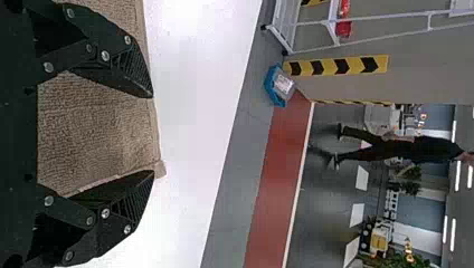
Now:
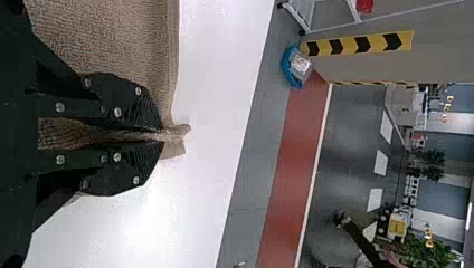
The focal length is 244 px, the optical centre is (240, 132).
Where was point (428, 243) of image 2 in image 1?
[409, 258]
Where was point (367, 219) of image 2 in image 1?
[349, 234]
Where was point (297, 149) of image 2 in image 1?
[281, 166]
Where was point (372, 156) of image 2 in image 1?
[354, 172]
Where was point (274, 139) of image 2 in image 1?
[257, 156]
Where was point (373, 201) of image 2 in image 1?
[356, 216]
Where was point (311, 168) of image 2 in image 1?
[294, 184]
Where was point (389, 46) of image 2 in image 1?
[366, 68]
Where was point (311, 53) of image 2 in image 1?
[293, 72]
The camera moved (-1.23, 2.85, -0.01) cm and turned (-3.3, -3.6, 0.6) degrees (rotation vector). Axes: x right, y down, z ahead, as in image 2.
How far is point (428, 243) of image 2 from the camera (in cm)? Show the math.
Match in image 1: (409, 258)
Lens distortion: small
Corrected for the turn = (409, 258) rotated by (3.3, 3.6, -0.6) degrees = (429, 244)
Disparity in x = 429 - 428 = 1 px, too small to triangulate
Estimated depth ≈ 678.9 cm
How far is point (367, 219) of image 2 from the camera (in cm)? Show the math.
Match in image 1: (349, 234)
Lens distortion: small
Corrected for the turn = (349, 234) rotated by (3.3, 3.6, -0.6) degrees = (366, 219)
Disparity in x = 366 - 367 = -1 px, too small to triangulate
Estimated depth ≈ 561.8 cm
